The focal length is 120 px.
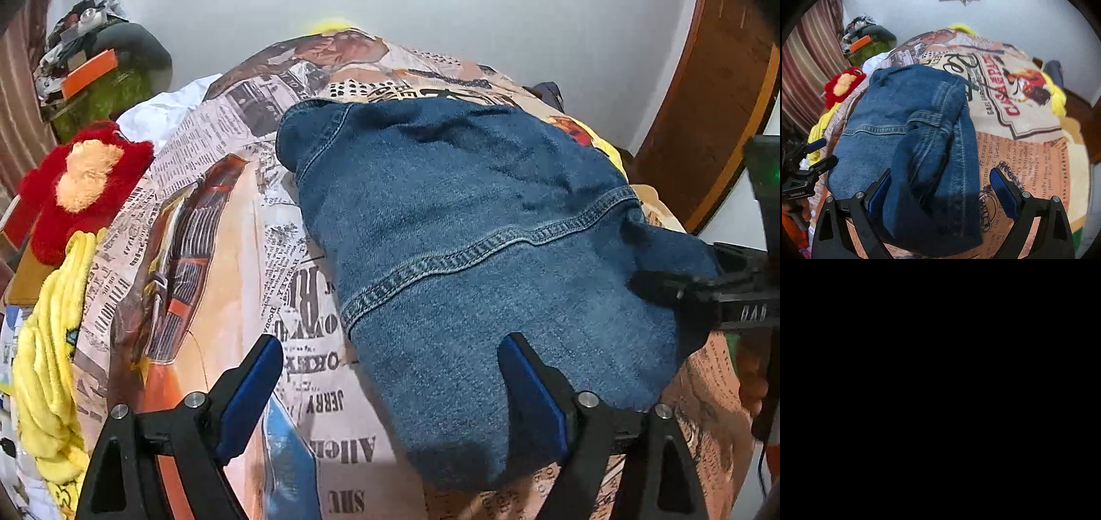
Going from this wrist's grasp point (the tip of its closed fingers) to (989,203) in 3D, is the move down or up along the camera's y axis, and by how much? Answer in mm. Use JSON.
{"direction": "down", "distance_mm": 63}

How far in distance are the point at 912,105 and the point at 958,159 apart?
0.093 metres

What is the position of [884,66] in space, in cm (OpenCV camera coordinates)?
(-29.0, -33.7, 48.8)

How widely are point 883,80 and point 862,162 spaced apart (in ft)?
0.498

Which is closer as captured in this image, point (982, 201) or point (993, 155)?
point (982, 201)

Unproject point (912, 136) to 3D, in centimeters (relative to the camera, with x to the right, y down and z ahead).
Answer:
(-3.2, 0.3, 12.8)

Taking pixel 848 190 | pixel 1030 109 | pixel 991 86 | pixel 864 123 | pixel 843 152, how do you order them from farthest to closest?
pixel 991 86, pixel 1030 109, pixel 864 123, pixel 843 152, pixel 848 190

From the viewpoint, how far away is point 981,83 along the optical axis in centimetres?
25.2

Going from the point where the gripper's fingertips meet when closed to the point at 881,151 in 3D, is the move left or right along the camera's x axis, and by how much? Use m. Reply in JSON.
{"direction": "left", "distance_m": 0.076}

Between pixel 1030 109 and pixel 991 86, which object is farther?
pixel 991 86

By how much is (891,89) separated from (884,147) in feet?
0.344

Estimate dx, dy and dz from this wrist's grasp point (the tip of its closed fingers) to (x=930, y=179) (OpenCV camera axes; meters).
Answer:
(-0.013, 0.006, -0.020)

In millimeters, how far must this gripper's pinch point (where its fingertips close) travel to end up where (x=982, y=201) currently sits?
83

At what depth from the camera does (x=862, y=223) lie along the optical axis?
0.040 metres

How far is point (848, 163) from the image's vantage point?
0.409 ft

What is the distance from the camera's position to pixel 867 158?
130 mm

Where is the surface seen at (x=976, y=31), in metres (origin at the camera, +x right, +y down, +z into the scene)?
(0.345, -1.083, 0.910)

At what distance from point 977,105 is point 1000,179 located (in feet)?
0.530

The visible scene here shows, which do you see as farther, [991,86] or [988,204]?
[991,86]

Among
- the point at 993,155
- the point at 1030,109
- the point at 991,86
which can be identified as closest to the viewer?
the point at 993,155

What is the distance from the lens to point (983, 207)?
5.68 inches

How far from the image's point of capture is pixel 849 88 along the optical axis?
470mm

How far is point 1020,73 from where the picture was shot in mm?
290

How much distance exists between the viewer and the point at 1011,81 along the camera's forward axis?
272 mm

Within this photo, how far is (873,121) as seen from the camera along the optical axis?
0.526ft

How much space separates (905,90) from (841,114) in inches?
15.26

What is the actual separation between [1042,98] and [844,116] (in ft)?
2.111
